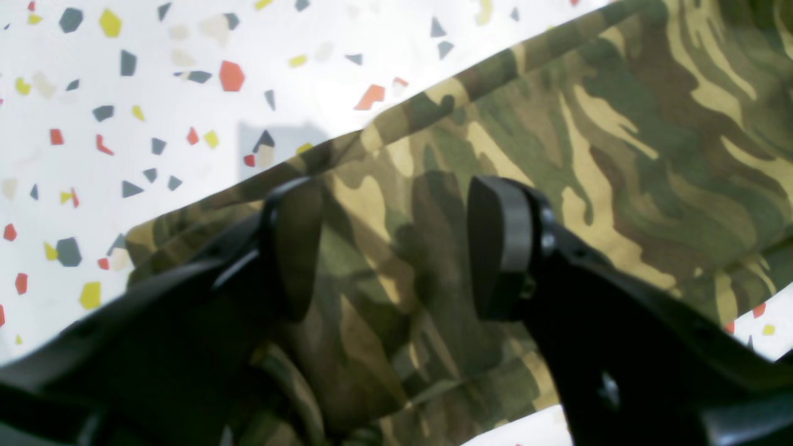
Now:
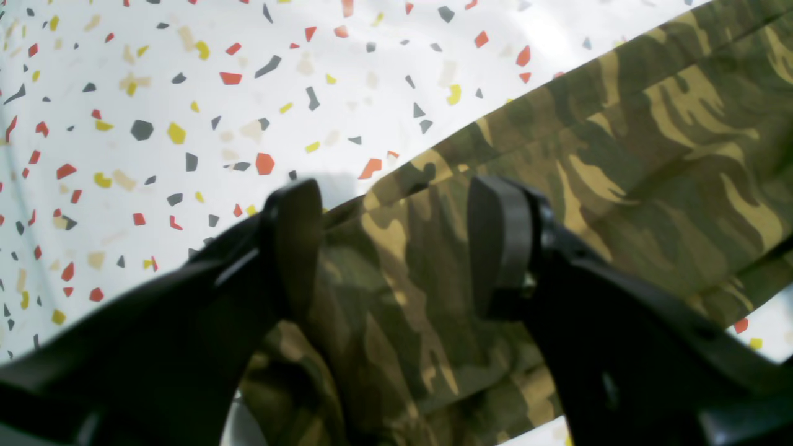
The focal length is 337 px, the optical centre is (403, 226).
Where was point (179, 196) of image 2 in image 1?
[110, 109]
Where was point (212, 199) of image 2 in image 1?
[156, 117]
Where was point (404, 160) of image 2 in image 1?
[415, 90]
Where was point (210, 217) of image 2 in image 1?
[154, 141]
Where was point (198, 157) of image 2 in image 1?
[138, 57]
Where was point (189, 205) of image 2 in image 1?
[123, 123]
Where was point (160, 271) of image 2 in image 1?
[83, 207]
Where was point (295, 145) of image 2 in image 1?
[274, 56]
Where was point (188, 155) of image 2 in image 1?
[124, 53]
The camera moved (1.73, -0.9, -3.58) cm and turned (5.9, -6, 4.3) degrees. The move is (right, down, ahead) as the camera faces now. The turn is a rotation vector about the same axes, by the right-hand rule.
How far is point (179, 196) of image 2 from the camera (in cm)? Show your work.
Match in image 1: (110, 109)
Lens distortion: small
Without the rotation = (110, 109) rotated by (-5.9, 6, -4.3) degrees = (167, 173)
Disparity in y = 173 - 196 = -23 px
Pixels from centre = 173 - 226 = -53 px
Depth = (focal length * move down - pixels from centre * move ahead) / disparity = (337 * (-0.9) - (-53) * (-3.58)) / (-23) = (-303.3 - 189.74) / (-23) = -493.04 / (-23) = 21.4 cm
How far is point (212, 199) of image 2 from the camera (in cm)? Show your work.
Match in image 1: (156, 117)
Lens distortion: small
Without the rotation = (156, 117) rotated by (-5.9, 6, -4.3) degrees = (206, 176)
Disparity in y = 176 - 199 = -23 px
Pixels from centre = 176 - 226 = -50 px
Depth = (focal length * move down - pixels from centre * move ahead) / disparity = (337 * (-0.9) - (-50) * (-3.58)) / (-23) = (-303.3 - 179) / (-23) = -482.3 / (-23) = 21.0 cm
